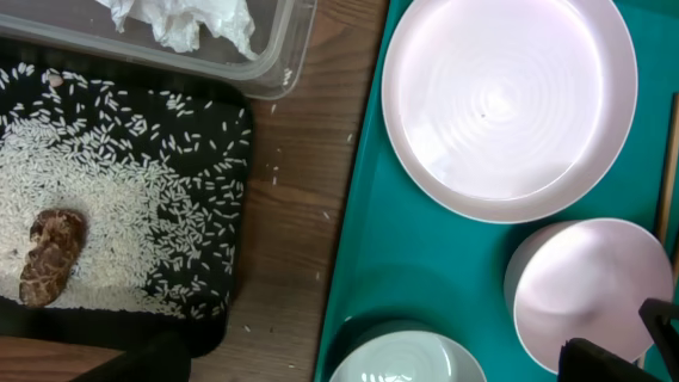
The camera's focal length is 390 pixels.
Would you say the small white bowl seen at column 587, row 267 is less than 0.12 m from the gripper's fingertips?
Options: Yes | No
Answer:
No
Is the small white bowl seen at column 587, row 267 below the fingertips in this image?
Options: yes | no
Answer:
no
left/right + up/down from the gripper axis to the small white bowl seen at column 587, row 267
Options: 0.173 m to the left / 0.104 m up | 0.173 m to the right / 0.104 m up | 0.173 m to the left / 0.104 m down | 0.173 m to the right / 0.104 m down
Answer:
0.173 m to the right / 0.104 m down
